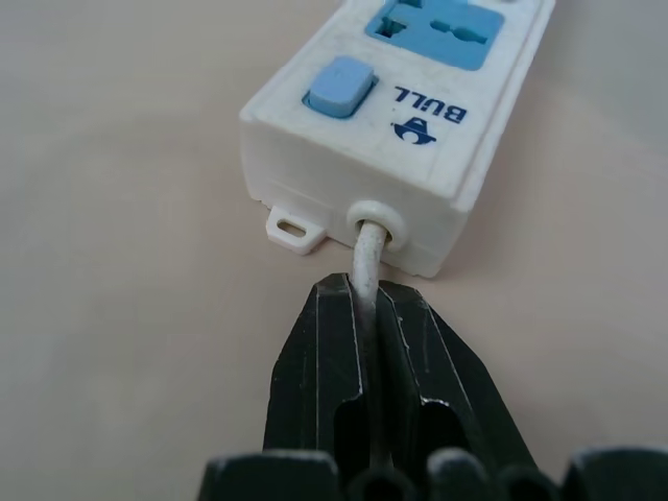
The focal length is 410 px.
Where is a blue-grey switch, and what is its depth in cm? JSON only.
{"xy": [341, 86], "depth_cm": 10.0}
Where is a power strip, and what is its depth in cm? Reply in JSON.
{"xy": [379, 125], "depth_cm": 9.9}
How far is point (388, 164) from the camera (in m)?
0.093
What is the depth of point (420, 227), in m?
0.099
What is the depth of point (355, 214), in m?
0.103
